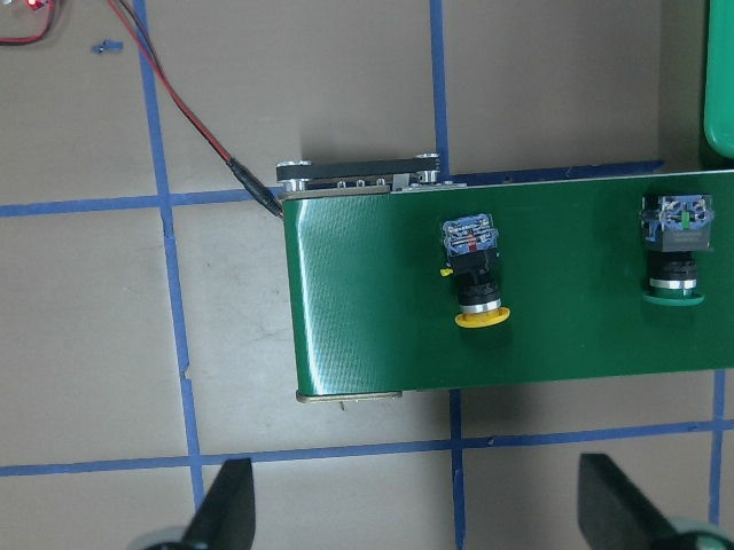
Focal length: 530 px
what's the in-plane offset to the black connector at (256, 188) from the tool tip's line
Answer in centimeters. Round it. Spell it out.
Eleven centimetres to the left; ten centimetres up.
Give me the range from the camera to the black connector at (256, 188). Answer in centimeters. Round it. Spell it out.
Forty-five centimetres.
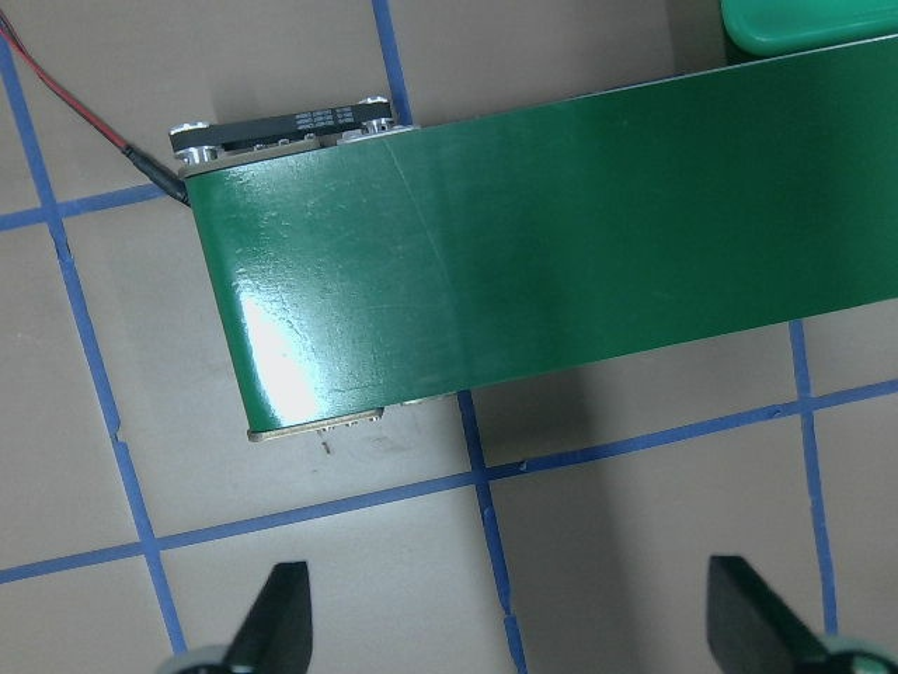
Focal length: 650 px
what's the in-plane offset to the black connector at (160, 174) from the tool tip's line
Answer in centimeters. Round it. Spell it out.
Twenty centimetres to the left; thirteen centimetres up.
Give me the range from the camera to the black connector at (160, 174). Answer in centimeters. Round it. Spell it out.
Forty-two centimetres.
